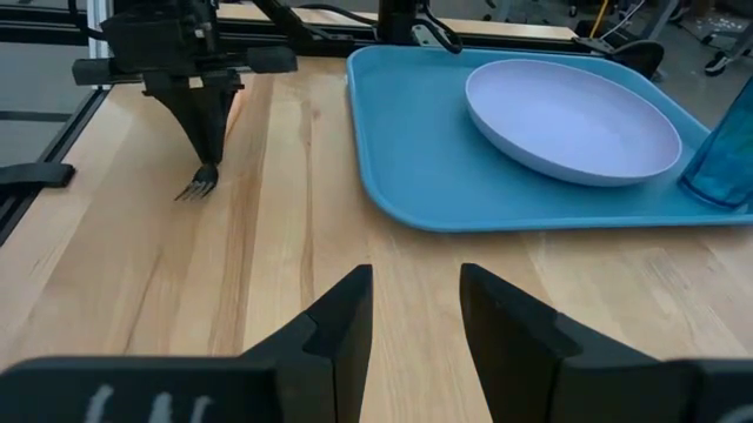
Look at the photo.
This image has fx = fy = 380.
1. Determine the left-right offset of the tray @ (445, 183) from the fingertips.
a. right 2.2 in
b. left 2.2 in
a.
2. Report the depth value at the tray.
a. 14.7 in
b. 24.3 in
a.
